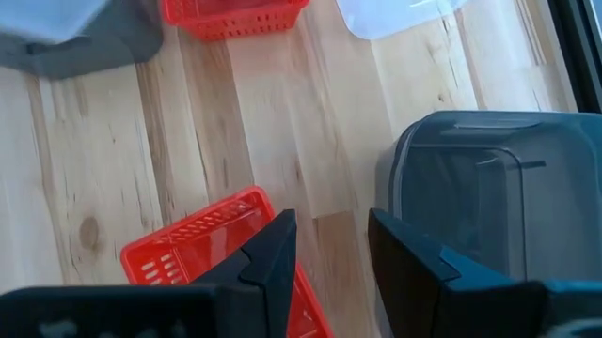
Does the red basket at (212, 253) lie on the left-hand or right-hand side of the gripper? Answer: left
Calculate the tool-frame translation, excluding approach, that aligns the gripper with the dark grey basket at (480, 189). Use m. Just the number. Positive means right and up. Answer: [0.154, -0.062]
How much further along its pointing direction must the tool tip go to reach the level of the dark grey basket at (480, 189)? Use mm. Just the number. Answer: 166
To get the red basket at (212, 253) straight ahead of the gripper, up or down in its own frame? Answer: down
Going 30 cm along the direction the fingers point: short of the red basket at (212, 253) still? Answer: No
